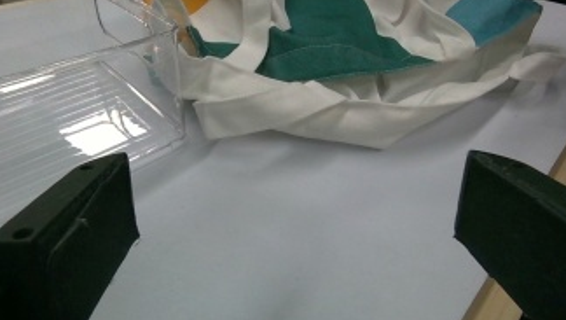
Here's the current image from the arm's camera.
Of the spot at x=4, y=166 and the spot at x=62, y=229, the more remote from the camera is the spot at x=4, y=166.
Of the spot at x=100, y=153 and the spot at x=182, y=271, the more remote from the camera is the spot at x=100, y=153.
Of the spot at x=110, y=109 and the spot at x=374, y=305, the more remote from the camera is the spot at x=110, y=109.
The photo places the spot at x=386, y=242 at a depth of 21 centimetres.
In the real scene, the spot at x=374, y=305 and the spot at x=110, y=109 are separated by 22 centimetres, point to point.
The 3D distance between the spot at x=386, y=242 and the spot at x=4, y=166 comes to 23 centimetres.
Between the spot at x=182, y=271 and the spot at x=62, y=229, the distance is 12 centimetres.
